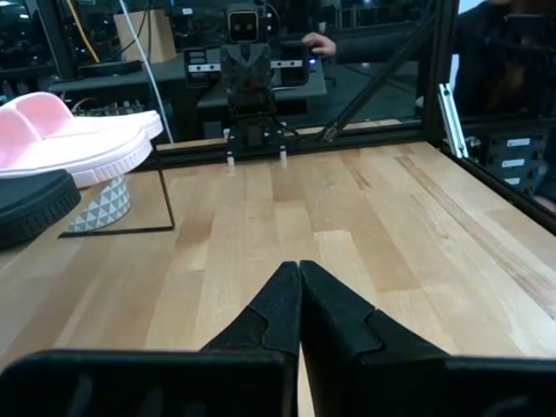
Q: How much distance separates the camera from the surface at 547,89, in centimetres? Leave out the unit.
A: 76.9
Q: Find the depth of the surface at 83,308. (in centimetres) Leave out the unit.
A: 39.9
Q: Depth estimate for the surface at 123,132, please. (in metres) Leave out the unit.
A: 0.363
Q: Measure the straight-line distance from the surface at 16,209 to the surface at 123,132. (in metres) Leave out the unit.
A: 0.152
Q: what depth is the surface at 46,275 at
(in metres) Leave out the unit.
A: 0.462
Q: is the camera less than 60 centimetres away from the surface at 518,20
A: no
